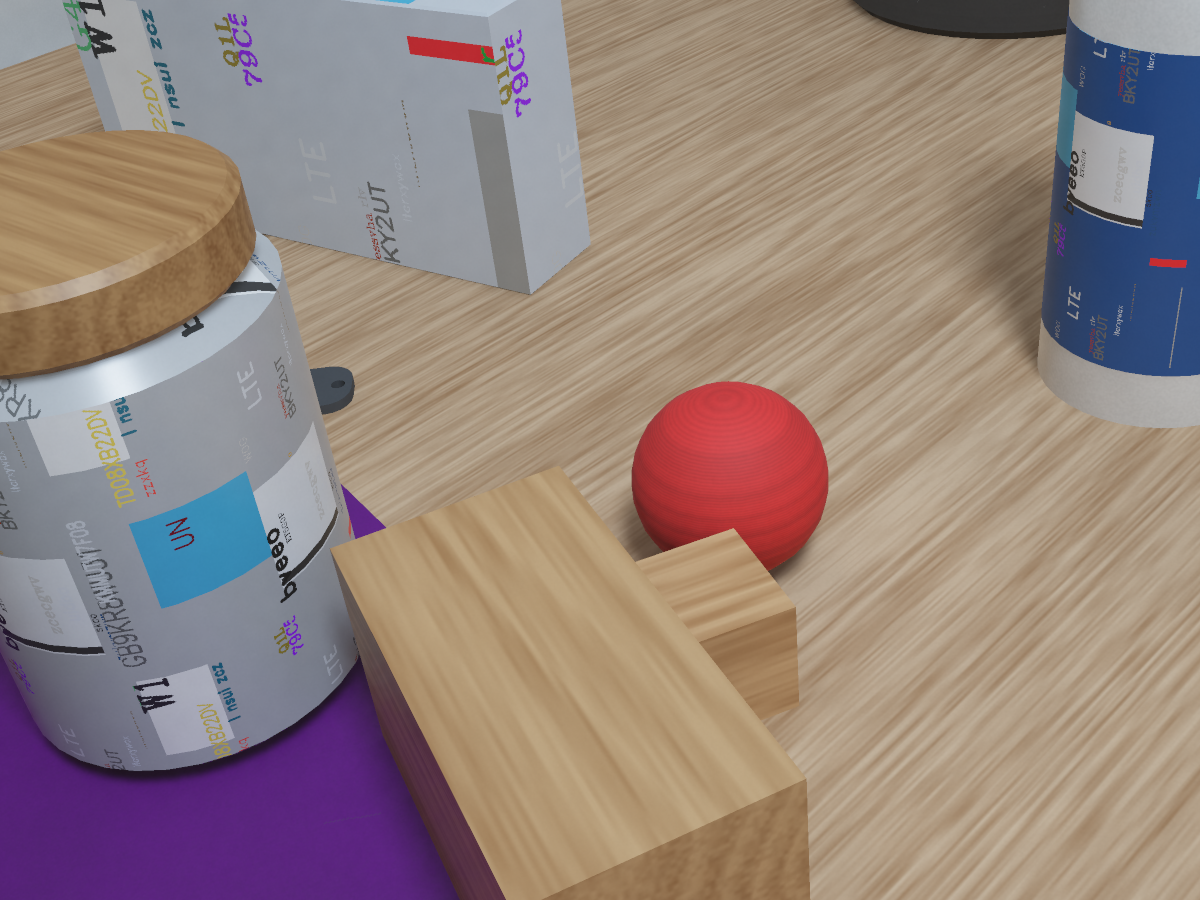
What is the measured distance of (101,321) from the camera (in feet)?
0.741

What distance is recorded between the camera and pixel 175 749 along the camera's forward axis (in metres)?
0.274

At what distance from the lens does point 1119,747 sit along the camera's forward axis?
265mm

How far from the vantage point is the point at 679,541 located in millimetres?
295

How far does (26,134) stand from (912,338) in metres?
0.388

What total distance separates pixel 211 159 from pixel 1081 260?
0.648 ft

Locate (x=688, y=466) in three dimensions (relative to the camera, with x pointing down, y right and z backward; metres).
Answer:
(0.003, 0.018, -0.290)

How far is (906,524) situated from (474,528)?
113 mm

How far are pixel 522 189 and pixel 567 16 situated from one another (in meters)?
0.248

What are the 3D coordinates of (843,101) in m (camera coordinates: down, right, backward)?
(-0.128, 0.090, -0.520)

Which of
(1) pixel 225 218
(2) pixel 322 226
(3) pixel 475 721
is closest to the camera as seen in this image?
(3) pixel 475 721

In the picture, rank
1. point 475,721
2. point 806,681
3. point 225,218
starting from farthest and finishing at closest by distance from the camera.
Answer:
1. point 806,681
2. point 225,218
3. point 475,721

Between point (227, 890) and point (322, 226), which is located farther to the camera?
point (322, 226)

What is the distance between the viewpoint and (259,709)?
0.276m

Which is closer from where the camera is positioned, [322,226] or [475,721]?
[475,721]

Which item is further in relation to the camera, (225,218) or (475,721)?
(225,218)

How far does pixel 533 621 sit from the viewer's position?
0.236 metres

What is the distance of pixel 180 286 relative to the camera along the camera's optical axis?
233 millimetres

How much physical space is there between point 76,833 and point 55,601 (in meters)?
0.053

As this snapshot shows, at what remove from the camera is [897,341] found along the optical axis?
385mm

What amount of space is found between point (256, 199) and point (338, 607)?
0.227m

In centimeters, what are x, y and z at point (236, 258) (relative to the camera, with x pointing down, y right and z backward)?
(-3.3, -6.3, -24.5)

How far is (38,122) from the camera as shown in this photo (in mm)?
590
